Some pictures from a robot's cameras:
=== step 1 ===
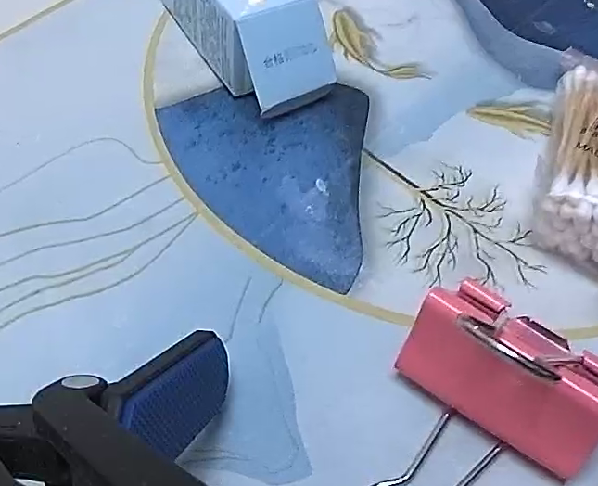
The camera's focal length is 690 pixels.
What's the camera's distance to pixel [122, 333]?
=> about 176 millimetres
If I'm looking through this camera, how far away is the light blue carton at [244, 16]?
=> about 205 millimetres
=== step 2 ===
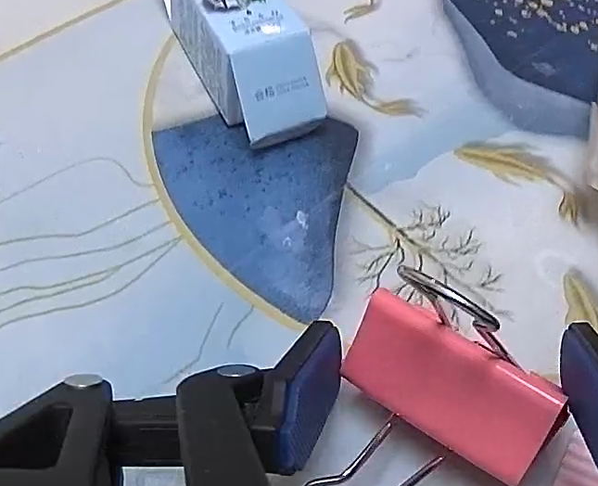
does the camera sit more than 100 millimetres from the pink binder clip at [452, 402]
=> yes
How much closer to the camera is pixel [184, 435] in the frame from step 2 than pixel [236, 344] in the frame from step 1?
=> 83 millimetres
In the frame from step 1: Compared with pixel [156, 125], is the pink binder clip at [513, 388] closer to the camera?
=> yes
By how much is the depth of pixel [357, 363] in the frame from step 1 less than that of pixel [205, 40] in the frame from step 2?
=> 60 millimetres
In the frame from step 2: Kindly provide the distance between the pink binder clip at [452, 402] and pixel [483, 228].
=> about 80 millimetres
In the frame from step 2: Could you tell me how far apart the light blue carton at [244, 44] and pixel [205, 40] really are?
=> about 21 millimetres
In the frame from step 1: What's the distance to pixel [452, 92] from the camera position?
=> about 234 millimetres
